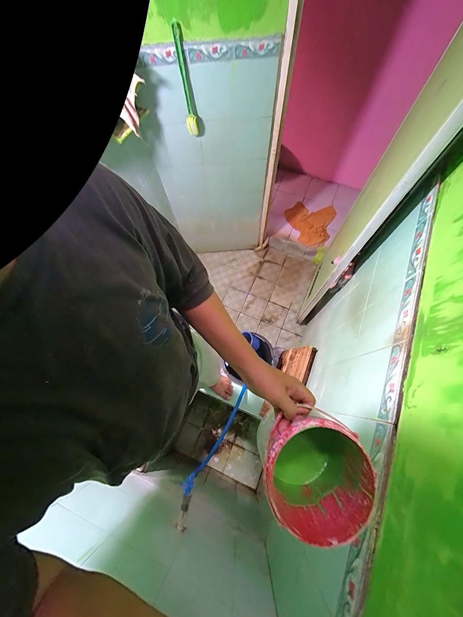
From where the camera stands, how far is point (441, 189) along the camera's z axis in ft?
2.41

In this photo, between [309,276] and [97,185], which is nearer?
[97,185]

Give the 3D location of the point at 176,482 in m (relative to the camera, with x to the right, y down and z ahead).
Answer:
(-0.285, 0.896, 1.287)

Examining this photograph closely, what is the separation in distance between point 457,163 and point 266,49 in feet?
3.67

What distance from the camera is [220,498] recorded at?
1405mm

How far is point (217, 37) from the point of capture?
1.21m

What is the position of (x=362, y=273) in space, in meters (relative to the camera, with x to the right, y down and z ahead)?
(0.654, -0.175, 1.248)

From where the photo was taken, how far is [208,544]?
0.93 m

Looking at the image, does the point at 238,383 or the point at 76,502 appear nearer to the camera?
the point at 76,502

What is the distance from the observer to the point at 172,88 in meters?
1.31

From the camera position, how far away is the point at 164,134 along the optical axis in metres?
1.58

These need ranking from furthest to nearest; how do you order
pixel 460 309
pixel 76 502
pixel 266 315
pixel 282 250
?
pixel 282 250 > pixel 266 315 > pixel 76 502 > pixel 460 309

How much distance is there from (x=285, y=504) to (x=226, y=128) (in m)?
1.91

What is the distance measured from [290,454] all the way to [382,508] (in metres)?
0.19

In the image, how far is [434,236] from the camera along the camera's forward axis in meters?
0.70

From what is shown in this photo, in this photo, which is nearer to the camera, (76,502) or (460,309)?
(460,309)

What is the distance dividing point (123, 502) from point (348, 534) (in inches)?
35.58

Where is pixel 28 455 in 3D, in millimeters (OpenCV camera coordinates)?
(-223, 161, 275)

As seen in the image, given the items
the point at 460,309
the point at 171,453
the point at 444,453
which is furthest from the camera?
the point at 171,453

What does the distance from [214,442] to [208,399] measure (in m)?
0.31

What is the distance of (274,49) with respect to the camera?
1251 mm

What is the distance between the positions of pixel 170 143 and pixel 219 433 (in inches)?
79.91

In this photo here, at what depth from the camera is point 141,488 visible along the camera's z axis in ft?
3.58
